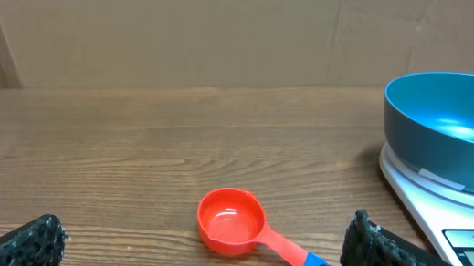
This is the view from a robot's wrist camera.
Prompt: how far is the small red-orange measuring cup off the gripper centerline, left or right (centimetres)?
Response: right 2.6 cm

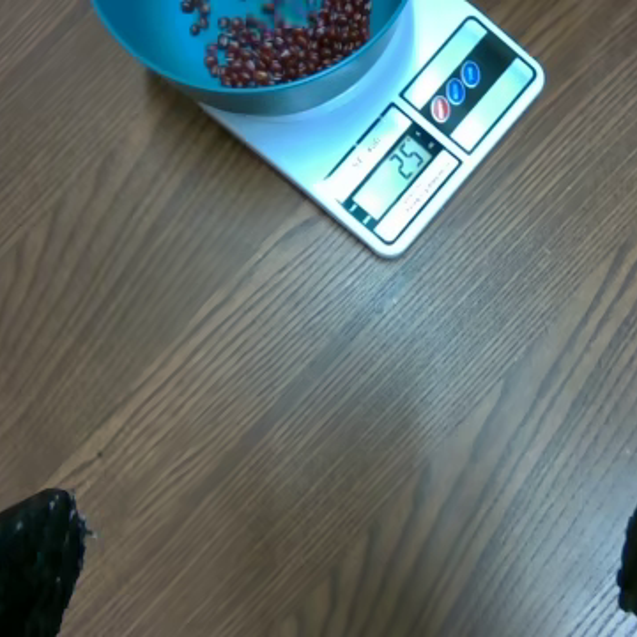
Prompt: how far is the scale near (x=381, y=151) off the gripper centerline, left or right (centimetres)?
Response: right 1.2 cm

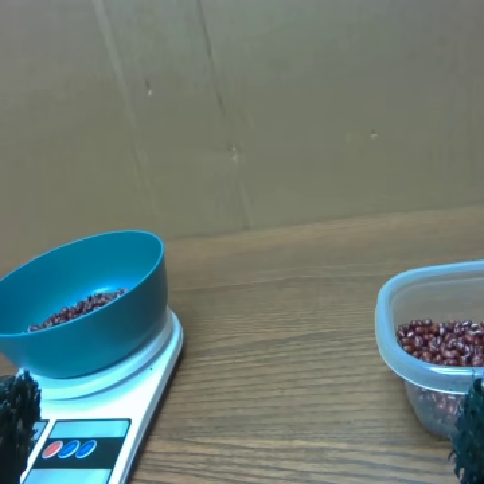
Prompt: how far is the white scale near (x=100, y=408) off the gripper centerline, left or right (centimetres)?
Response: left 12.2 cm

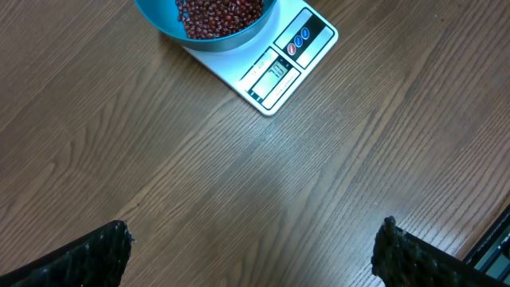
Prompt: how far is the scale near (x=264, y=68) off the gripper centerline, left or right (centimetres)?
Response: right 1.2 cm

